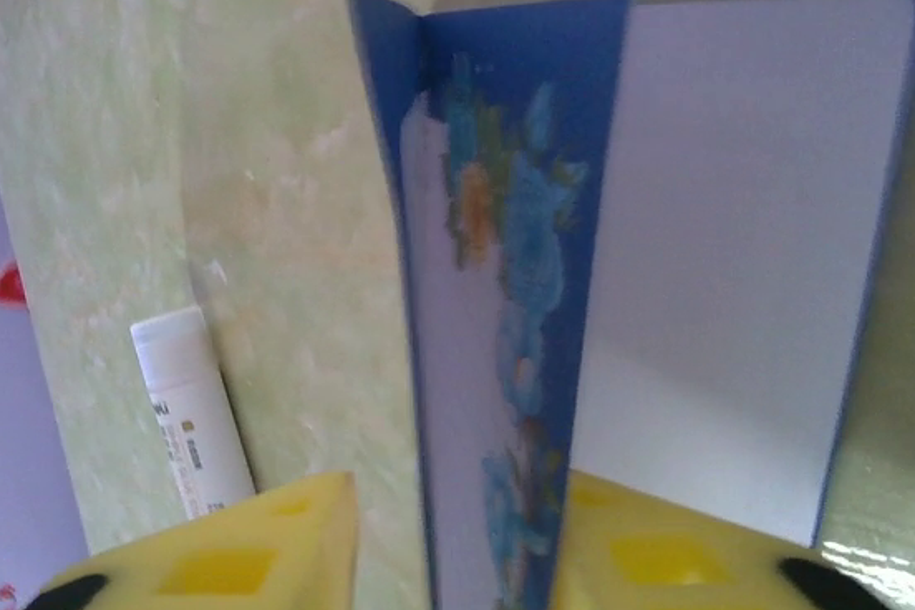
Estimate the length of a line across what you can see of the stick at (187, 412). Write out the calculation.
Actual span ≈ 2.5 cm
Opposite edges: (158, 422), (229, 400)
Span in the image = sqrt((229 - 158)^2 + (422 - 400)^2) = 74 px
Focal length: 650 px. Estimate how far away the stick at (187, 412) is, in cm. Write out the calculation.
Distance from the camera = focal length * actual span / span in the image = 650 * 2.5 / 74 = 22.0 cm
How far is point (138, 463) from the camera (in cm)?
34.5
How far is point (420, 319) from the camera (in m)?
0.15
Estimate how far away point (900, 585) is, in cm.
9.4
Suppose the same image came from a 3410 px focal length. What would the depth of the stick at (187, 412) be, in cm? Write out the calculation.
Distance from the camera = focal length * actual span / span in the image = 3410 * 2.5 / 74 = 115.2 cm
